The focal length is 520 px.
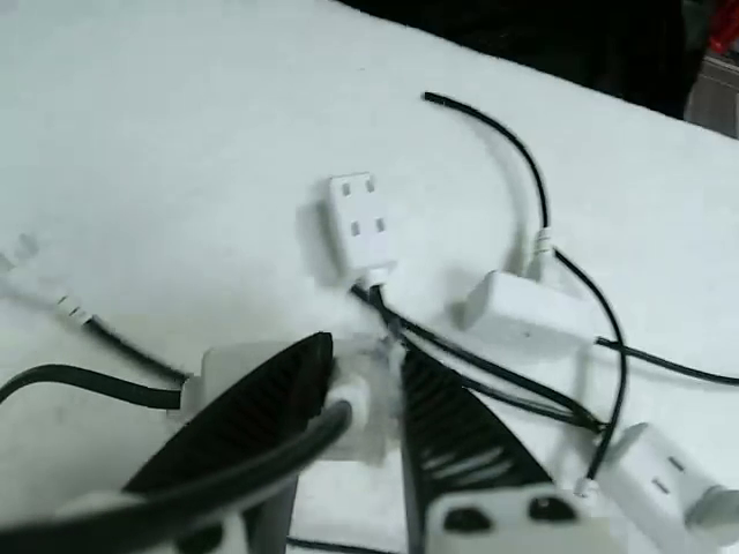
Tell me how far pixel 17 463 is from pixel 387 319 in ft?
0.506

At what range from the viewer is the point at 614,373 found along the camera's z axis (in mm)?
241

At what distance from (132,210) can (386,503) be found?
0.577ft

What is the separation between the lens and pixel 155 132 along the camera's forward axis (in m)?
0.269

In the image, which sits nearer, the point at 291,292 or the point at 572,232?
the point at 291,292

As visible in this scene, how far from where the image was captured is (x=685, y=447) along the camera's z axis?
0.229m

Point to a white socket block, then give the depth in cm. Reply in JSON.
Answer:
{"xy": [364, 219], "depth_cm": 23.8}

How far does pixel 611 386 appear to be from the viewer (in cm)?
23.8

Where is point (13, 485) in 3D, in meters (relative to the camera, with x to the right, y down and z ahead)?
(-0.137, 0.078, 0.193)

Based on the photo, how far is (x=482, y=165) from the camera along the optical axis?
28.5cm

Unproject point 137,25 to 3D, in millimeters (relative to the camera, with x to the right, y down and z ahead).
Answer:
(-139, -144, 300)

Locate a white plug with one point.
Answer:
(352,404)

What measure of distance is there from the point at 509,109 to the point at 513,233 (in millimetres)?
85

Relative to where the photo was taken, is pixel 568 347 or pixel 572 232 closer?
pixel 568 347

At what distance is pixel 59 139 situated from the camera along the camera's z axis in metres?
0.261

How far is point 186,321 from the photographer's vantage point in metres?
0.228

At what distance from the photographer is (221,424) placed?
0.325ft

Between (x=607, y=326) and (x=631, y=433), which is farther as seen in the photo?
(x=607, y=326)

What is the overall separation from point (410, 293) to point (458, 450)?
0.154 meters
